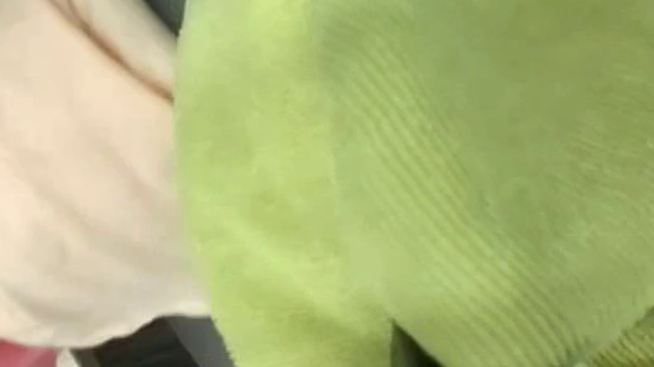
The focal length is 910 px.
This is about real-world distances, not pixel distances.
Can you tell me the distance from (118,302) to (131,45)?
9.8cm

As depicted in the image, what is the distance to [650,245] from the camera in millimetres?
151

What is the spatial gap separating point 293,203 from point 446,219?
0.124ft

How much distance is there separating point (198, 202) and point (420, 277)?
64 millimetres

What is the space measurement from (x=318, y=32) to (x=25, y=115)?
12.1 cm

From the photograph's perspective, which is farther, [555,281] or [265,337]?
[265,337]

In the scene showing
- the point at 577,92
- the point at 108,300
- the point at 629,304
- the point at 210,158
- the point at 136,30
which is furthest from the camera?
the point at 108,300

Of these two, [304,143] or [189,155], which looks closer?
[304,143]

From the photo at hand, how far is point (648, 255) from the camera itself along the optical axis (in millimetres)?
150

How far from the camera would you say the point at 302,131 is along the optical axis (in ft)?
0.580

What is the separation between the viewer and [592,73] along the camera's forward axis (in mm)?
171

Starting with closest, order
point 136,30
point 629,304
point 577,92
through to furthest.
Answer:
point 629,304 → point 577,92 → point 136,30

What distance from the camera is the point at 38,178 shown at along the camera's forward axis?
0.269 metres

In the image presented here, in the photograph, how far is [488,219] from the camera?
15.0cm

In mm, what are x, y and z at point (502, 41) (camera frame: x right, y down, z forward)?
(32, -26, 173)

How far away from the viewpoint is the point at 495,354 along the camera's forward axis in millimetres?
140

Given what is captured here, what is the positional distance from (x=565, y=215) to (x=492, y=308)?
2.2 cm

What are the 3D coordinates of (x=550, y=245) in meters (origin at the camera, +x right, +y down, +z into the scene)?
(0.036, 0.010, 0.149)

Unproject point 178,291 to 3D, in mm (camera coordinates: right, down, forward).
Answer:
(-51, 37, 309)

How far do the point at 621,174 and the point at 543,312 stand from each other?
0.104 ft

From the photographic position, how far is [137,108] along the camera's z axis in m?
0.256

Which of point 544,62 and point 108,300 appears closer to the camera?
point 544,62

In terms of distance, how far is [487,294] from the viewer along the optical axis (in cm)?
14.4
